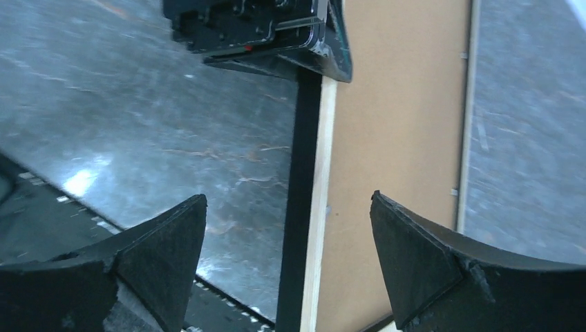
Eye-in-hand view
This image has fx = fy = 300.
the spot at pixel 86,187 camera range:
280 mm
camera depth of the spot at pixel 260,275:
336 mm
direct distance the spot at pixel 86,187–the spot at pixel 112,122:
67 mm
